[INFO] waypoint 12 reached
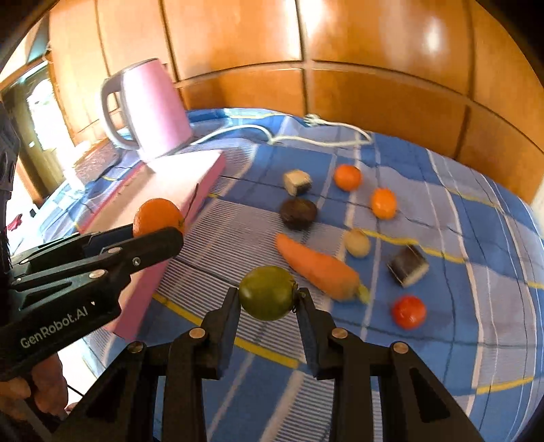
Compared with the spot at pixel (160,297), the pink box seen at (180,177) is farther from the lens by 14.7 cm.
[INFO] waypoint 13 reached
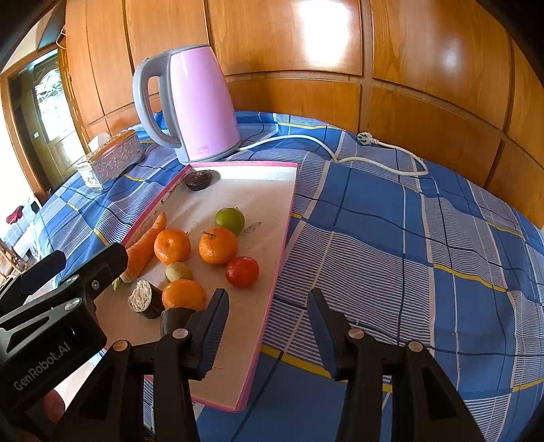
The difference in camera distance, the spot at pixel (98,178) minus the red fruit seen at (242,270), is 18.6 cm.
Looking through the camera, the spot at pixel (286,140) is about 41.6 cm away.
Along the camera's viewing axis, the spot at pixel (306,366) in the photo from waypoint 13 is 14.1 cm out.
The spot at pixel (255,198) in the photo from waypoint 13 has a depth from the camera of 28.5 cm.
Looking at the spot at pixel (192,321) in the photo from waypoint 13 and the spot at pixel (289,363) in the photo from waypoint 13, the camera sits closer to the spot at pixel (192,321) in the photo from waypoint 13.
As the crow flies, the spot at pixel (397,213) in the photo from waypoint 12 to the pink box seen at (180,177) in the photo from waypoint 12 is 34.0 cm.
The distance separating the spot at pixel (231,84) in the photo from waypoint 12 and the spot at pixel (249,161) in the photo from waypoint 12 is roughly 29.8 cm.
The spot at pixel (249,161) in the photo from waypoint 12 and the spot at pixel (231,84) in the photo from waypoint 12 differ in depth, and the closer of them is the spot at pixel (249,161) in the photo from waypoint 12.
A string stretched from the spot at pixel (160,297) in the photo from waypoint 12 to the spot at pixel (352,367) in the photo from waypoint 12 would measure 18.5 cm.
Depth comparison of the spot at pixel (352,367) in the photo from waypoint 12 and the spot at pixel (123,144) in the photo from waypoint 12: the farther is the spot at pixel (123,144) in the photo from waypoint 12.
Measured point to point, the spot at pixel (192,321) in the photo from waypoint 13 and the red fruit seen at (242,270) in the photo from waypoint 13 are 9.8 cm apart.
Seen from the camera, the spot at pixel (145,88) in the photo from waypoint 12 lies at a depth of 29.0 cm.
